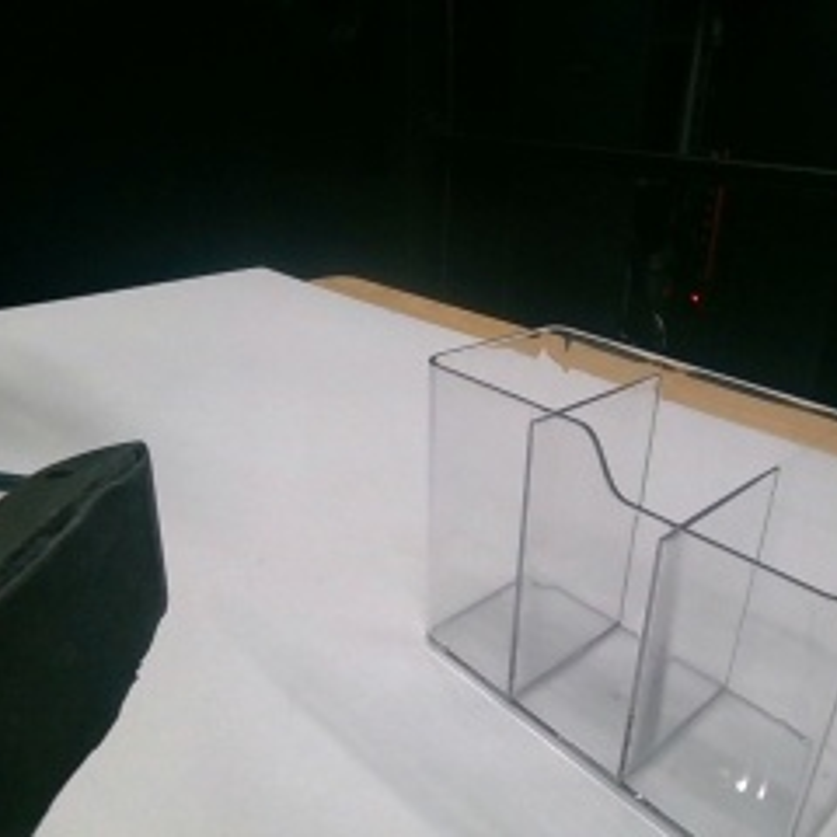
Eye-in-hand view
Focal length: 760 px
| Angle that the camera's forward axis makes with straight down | 67 degrees |
